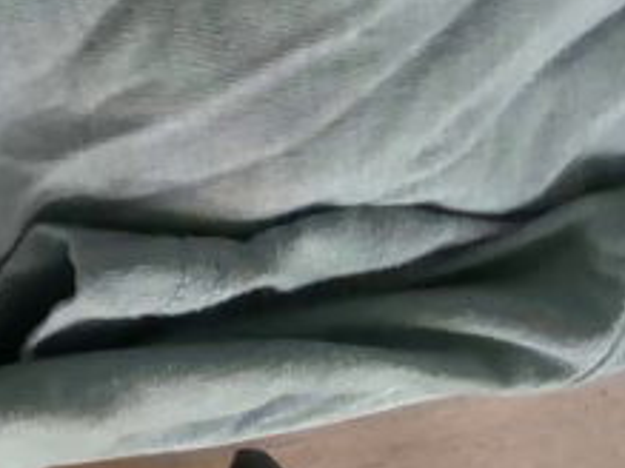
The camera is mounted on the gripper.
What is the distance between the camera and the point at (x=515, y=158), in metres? Maybe 0.18 metres.
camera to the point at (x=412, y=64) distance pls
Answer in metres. Estimated at 0.15 metres.
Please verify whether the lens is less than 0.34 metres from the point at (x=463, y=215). yes
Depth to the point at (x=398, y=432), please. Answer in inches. Maybe 10 inches.
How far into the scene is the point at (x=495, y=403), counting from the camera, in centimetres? Estimated at 26 centimetres.
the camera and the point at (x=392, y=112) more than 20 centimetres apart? no
